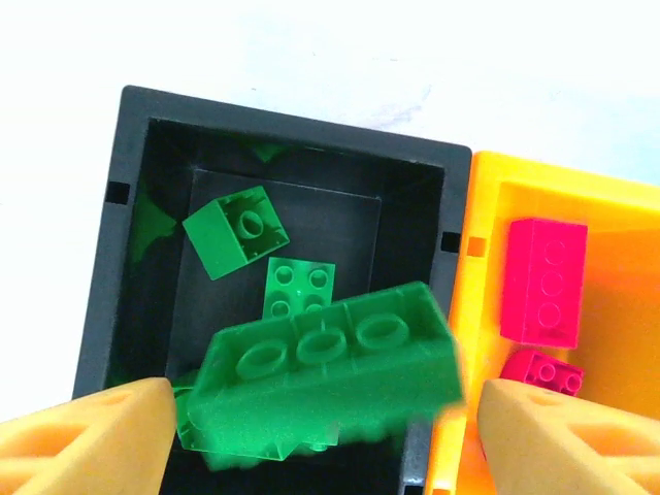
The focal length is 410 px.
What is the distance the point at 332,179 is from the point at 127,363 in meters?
0.114

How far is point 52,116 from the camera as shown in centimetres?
19.7

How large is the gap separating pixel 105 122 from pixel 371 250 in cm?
15.0

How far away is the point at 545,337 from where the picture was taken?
0.206 m

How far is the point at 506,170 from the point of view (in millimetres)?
145

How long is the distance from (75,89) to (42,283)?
9.7 centimetres

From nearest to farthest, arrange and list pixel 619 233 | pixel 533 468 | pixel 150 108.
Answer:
pixel 533 468 < pixel 150 108 < pixel 619 233

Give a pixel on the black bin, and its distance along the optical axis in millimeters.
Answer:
(290, 124), 136 millimeters

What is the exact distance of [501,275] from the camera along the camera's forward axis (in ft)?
0.728

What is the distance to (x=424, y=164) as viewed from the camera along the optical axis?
0.142 meters

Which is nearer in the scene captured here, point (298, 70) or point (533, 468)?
point (533, 468)

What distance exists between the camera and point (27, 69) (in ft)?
0.642

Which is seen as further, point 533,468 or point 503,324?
point 503,324

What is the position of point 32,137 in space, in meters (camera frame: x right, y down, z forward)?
(-0.143, -0.054, 0.196)

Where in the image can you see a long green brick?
(325,365)

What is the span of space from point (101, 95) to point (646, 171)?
308mm

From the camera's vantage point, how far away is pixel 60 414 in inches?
2.85

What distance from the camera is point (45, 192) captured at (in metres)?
0.197

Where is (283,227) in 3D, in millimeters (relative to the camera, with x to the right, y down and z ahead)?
(-21, -11, 210)
